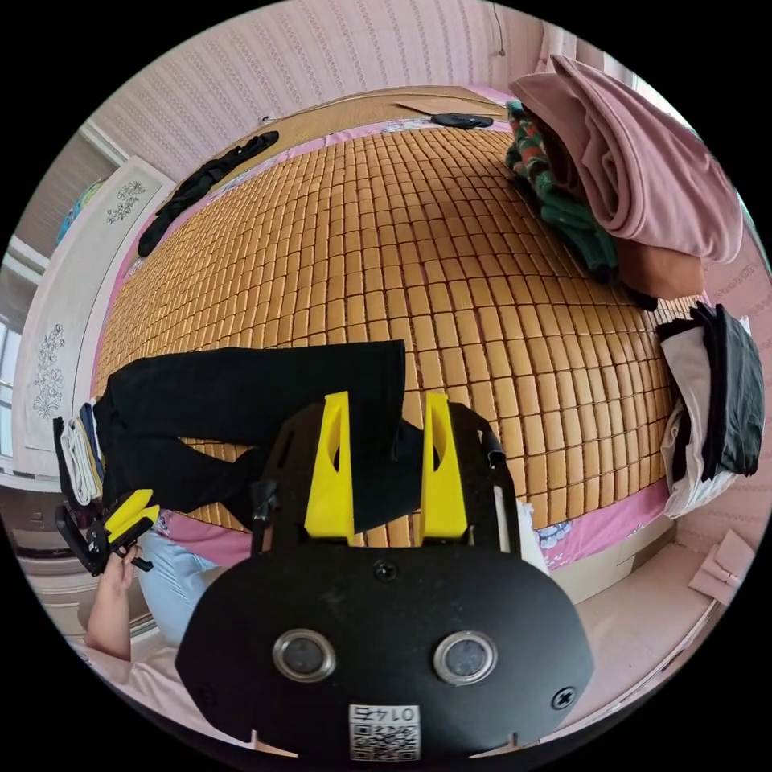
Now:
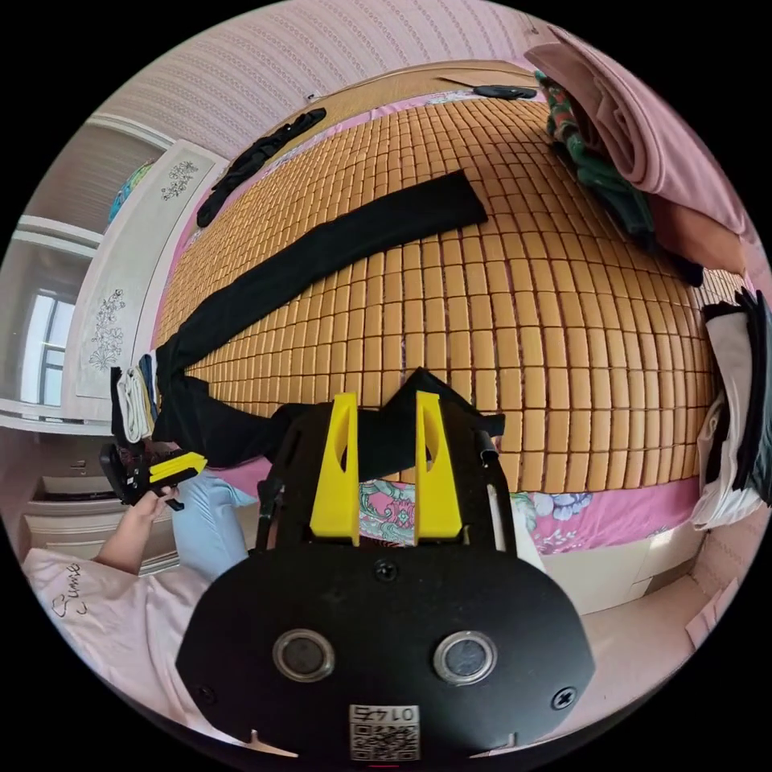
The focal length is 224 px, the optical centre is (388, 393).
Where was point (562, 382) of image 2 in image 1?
[537, 429]
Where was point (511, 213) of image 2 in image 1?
[475, 255]
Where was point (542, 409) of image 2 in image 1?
[521, 458]
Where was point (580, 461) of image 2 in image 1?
[559, 495]
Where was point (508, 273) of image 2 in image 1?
[477, 322]
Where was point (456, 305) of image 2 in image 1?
[427, 360]
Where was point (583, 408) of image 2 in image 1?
[557, 448]
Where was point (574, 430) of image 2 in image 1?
[551, 470]
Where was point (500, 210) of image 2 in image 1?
[464, 252]
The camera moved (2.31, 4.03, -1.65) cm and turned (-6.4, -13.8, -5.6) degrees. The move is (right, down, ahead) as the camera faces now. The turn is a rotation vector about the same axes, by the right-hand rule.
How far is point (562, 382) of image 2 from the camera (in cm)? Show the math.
In image 1: (537, 429)
Lens distortion: too large to triangulate
Depth ≈ 16.8 cm
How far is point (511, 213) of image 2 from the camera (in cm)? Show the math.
In image 1: (475, 255)
Lens distortion: too large to triangulate
Depth ≈ 19.2 cm
